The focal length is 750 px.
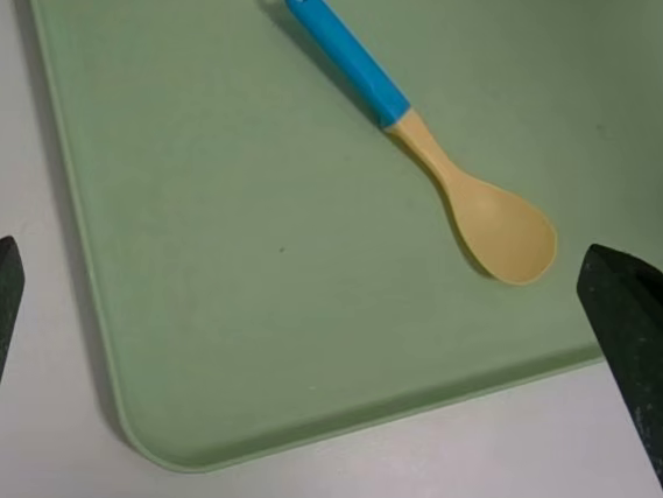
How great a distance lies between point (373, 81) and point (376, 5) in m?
0.047

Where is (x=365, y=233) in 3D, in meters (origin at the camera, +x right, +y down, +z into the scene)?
(0.015, -0.007, 0.358)

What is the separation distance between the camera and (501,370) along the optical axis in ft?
1.238

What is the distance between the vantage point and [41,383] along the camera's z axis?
303 millimetres

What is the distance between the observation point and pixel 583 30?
0.409 m

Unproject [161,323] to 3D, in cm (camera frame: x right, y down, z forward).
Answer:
(-7.5, 3.3, 32.1)

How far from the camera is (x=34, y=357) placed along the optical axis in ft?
0.995

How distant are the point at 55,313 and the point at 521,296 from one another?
224mm

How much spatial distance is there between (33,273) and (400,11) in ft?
0.695

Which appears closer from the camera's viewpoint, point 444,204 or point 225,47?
point 225,47

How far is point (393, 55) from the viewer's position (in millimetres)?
370

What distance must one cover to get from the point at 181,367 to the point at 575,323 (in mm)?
201

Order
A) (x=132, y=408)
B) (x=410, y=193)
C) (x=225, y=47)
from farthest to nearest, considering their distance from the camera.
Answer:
(x=410, y=193), (x=225, y=47), (x=132, y=408)

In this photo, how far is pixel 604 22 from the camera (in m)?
0.414

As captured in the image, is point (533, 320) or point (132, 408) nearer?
point (132, 408)

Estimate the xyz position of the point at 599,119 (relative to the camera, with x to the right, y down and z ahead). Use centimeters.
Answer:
(13.6, -6.6, 40.9)

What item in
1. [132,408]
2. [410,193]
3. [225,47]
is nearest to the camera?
[132,408]

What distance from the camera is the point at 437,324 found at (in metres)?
0.367

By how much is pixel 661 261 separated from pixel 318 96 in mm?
204

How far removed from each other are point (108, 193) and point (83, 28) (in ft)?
0.236

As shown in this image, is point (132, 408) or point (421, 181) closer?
point (132, 408)

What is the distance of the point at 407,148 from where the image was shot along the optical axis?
1.205ft

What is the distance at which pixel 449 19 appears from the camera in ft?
1.254
